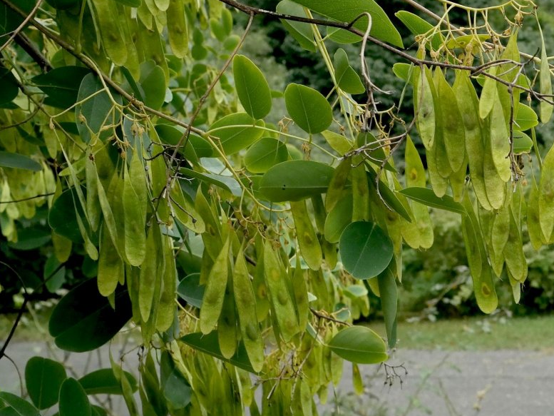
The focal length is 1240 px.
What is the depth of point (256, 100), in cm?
70.2
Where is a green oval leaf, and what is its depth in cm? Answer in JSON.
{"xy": [342, 7], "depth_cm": 62.3}
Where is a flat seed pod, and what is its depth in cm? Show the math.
Position in the image: (247, 312)
Endpoints: (237, 255), (258, 371)
Apparent span = sqrt((258 - 237)^2 + (371 - 255)^2) = 118 px
True span: about 5.8 cm
Depth = focal length * true span / apparent span = 1240 * 5.8 / 118 = 60.9 cm
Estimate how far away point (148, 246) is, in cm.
60.5
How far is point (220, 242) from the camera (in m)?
0.623
